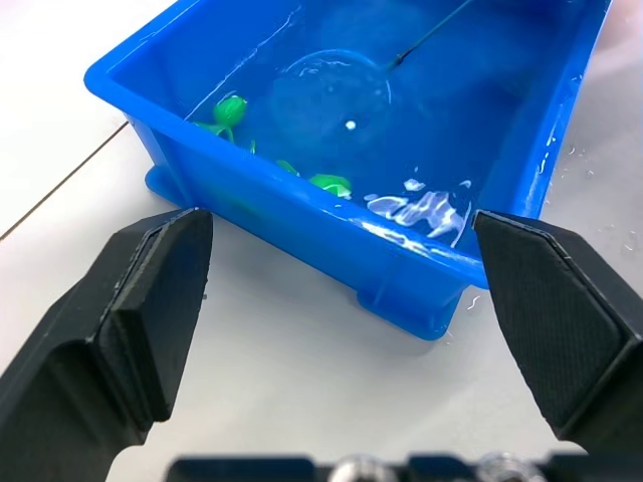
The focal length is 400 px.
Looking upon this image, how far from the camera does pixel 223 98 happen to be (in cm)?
24.4

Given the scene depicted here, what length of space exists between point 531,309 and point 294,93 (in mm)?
230

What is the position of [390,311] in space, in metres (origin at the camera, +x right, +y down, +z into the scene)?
(0.036, 0.037, 0.201)

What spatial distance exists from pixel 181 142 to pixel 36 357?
12.3 centimetres

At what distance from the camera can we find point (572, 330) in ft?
0.209

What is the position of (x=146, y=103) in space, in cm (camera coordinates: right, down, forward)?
(-7.6, -6.0, 16.8)

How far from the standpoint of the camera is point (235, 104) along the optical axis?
242mm

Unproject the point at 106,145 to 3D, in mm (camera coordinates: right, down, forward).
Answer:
(-148, -66, 266)

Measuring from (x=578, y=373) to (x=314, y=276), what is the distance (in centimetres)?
16.1

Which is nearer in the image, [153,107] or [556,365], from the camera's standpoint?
[556,365]

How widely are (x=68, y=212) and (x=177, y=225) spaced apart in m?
0.210

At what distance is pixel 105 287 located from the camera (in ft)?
0.198

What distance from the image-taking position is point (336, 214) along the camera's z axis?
146 millimetres

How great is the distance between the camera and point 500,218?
3.46 inches

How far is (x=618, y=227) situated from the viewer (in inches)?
9.73

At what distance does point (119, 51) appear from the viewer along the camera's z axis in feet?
0.593

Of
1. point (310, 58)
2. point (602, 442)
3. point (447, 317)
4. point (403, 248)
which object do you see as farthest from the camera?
point (310, 58)

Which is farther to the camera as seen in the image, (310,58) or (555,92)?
(310,58)

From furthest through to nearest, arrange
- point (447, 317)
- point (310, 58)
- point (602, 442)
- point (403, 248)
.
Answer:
point (310, 58), point (447, 317), point (403, 248), point (602, 442)

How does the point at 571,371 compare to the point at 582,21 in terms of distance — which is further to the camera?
the point at 582,21

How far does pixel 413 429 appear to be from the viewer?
0.602ft

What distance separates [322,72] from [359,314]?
0.174 meters

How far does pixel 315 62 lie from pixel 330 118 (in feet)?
0.177
